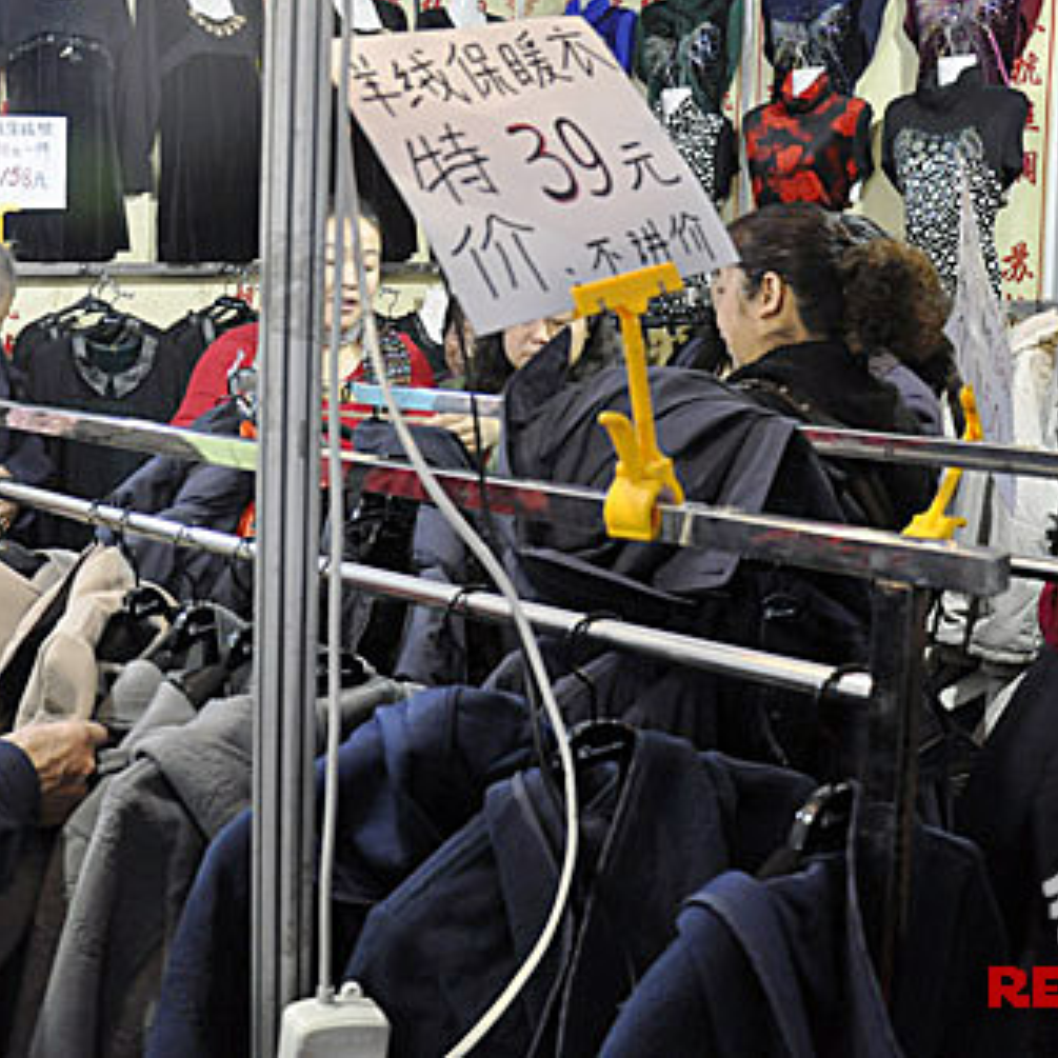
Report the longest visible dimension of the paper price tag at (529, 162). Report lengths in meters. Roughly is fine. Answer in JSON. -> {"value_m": 0.4}
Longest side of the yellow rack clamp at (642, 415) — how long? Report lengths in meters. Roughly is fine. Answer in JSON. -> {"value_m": 0.3}
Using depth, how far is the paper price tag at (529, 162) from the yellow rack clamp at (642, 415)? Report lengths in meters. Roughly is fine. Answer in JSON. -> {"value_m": 0.3}
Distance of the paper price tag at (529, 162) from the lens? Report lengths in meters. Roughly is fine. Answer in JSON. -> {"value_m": 2.2}
